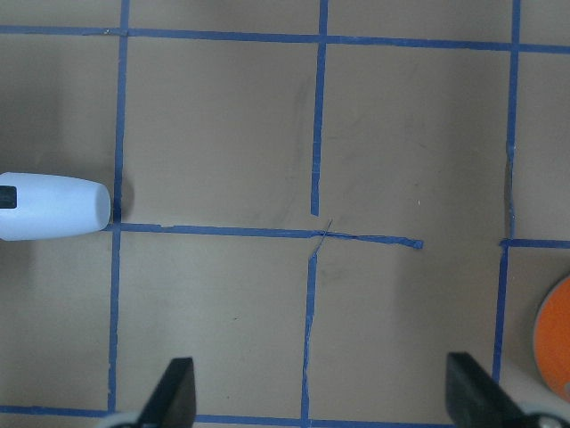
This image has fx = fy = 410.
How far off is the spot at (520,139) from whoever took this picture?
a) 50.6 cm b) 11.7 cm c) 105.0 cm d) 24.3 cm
a) 50.6 cm
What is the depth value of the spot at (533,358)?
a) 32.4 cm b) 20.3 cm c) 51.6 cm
c) 51.6 cm
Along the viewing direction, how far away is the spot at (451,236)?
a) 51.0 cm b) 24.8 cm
a) 51.0 cm
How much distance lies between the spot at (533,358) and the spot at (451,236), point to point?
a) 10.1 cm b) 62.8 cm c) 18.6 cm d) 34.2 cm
c) 18.6 cm
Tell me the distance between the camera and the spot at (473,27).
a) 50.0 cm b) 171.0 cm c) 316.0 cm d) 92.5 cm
a) 50.0 cm
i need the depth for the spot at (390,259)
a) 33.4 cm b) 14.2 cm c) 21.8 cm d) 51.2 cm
d) 51.2 cm
